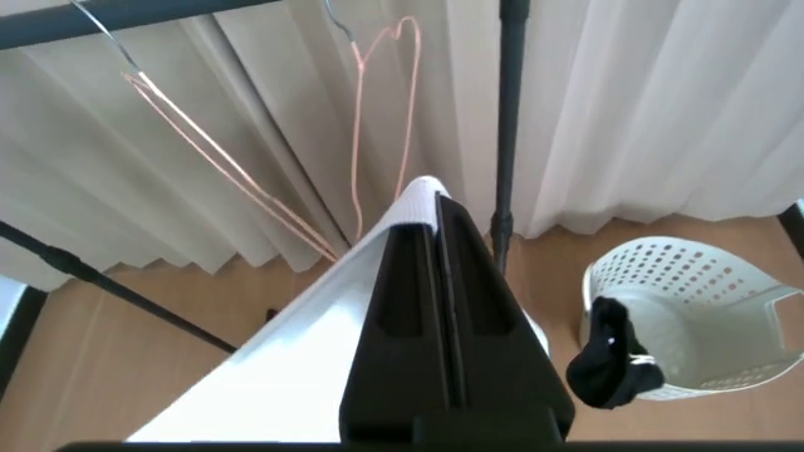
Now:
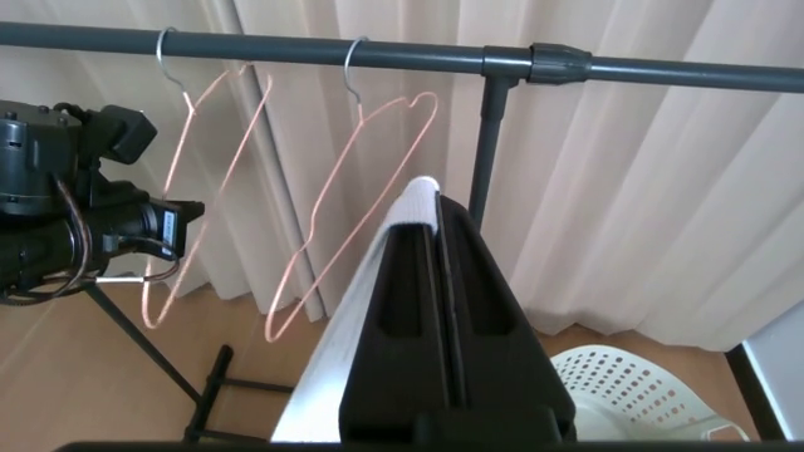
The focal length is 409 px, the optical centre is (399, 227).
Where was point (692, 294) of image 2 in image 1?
[739, 163]
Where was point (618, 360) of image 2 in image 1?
[667, 248]
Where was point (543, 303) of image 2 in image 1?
[577, 204]
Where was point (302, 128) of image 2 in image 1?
[287, 77]
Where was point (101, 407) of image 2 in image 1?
[173, 388]
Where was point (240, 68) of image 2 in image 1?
[201, 24]
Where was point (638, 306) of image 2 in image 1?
[680, 188]
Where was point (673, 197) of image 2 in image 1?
[716, 61]
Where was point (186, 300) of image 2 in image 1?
[220, 274]
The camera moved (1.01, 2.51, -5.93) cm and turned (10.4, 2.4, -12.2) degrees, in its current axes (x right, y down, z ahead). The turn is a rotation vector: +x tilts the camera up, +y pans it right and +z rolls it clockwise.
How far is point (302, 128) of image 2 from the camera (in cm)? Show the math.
Match in image 1: (287, 77)
Lens distortion: small
With the camera's turn undone = (287, 77) rotated by (-10.4, -2.4, 12.2) degrees = (300, 134)
Shift in y = 134 - 128 = 6 px, too small to triangulate
Depth: about 93.2 cm
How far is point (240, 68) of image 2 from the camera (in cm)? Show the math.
Match in image 1: (201, 24)
Lens distortion: small
With the camera's turn undone = (201, 24) rotated by (-10.4, -2.4, 12.2) degrees = (233, 71)
Shift in x = 233 - 240 = -7 px, too small to triangulate
Depth: about 79.7 cm
